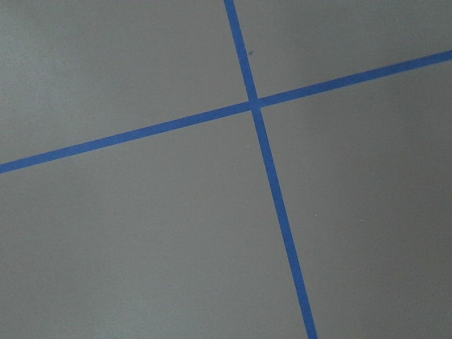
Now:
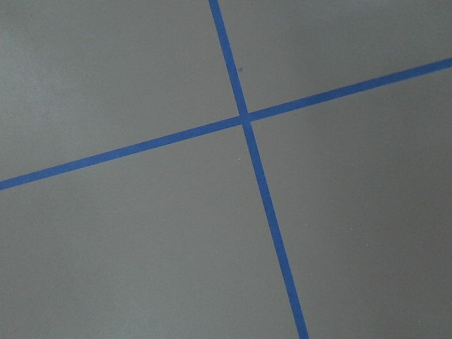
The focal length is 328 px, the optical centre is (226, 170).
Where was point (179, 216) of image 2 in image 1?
[184, 204]
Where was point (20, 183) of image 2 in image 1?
[19, 167]
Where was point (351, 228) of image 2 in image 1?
[362, 220]
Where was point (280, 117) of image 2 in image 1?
[291, 104]
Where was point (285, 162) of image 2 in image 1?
[295, 151]
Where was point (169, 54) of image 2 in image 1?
[176, 35]
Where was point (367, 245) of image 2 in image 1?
[378, 237]
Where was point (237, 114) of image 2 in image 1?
[246, 99]
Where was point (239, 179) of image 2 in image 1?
[247, 167]
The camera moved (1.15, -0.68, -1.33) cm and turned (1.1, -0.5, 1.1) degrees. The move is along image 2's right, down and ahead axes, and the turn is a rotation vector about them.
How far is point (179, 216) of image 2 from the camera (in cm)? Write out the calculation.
Same point in image 1: (184, 204)
Lens distortion: small
With the camera's turn undone = (184, 204) rotated by (-1.1, 0.5, -1.1) degrees = (188, 211)
Disparity in x = 188 − 179 = 9 px, too small to triangulate
Depth by eye ≈ 37.2 cm
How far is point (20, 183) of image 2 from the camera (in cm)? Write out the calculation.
Same point in image 1: (19, 167)
Lens distortion: small
With the camera's turn undone = (19, 167) rotated by (-1.1, 0.5, -1.1) degrees = (23, 177)
Disparity in y = 177 − 183 = -6 px, too small to triangulate
Depth by eye ≈ 38.2 cm
